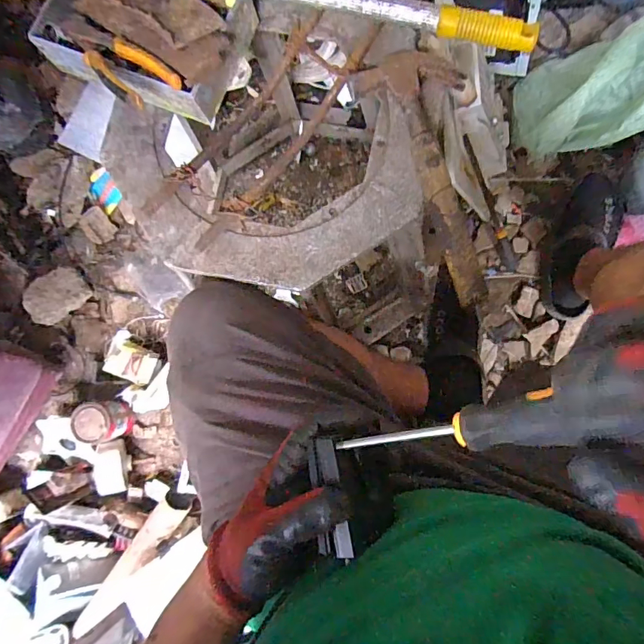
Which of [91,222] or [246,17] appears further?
[91,222]

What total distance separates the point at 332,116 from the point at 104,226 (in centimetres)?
52.1

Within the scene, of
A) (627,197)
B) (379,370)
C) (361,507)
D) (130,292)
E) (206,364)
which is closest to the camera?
(361,507)

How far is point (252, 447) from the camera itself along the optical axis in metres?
0.423

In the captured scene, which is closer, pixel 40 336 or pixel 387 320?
pixel 387 320

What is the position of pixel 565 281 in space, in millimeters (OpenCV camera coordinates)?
(451, -74, 765)

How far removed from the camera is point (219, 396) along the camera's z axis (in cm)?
44.7

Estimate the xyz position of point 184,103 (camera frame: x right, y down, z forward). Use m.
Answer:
(-0.154, -0.251, 0.529)

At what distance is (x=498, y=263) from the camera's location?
0.838m

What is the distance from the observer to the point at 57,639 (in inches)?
28.56

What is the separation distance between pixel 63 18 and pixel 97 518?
2.397ft

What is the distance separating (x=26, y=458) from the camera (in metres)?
0.893

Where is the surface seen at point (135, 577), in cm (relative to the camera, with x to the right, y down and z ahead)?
(-27.9, 39.0, 69.4)

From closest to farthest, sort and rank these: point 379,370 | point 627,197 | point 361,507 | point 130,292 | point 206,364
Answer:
point 361,507, point 206,364, point 379,370, point 627,197, point 130,292

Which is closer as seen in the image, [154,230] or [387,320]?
[154,230]

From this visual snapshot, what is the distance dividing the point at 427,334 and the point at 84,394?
681 millimetres

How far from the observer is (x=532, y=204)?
2.759 ft

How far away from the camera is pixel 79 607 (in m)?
0.747

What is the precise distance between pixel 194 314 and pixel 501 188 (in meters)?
0.664

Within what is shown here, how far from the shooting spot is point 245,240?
52.5 cm

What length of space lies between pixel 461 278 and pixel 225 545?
327 millimetres

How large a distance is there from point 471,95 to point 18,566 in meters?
1.000

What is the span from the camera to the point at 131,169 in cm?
56.1
